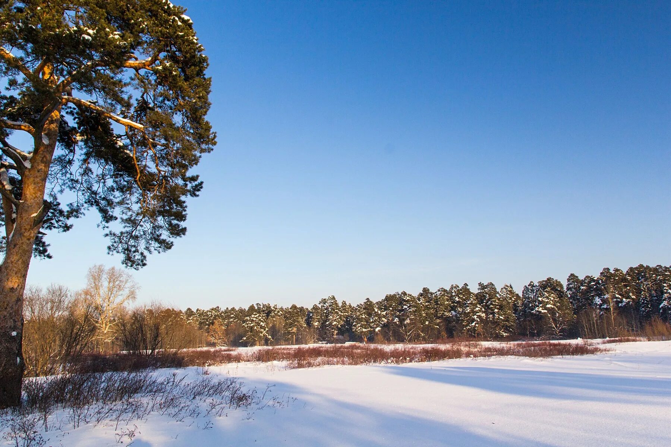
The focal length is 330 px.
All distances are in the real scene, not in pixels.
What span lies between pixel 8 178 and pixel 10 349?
339 cm

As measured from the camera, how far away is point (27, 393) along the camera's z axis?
5668mm

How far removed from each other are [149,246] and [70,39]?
464cm

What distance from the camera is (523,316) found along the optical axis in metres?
56.0

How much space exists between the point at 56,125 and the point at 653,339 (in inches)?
1857

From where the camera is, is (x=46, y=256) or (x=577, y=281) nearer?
(x=46, y=256)

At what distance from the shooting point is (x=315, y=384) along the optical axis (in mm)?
9781

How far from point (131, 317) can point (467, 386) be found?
1976cm

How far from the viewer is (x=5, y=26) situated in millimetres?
5121

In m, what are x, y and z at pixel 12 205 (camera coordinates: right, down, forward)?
(-6.39, -0.36, 6.49)

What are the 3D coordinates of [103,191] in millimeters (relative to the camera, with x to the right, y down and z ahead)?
(-5928, -816, 8406)

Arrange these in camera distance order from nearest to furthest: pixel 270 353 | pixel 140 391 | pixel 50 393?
pixel 50 393
pixel 140 391
pixel 270 353

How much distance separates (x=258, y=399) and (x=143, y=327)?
12.7 m

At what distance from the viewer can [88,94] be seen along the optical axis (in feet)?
20.5

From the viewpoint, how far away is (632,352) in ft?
67.6

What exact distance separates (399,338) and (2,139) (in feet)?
188

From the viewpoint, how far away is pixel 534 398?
6.10 m

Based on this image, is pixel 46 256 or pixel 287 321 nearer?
pixel 46 256

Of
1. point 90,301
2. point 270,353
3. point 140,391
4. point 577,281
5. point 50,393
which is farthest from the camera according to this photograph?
point 577,281

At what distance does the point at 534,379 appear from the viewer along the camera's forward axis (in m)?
8.85

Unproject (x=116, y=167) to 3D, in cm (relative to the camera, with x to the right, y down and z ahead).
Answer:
(-542, -140, 814)

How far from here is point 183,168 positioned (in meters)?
7.67
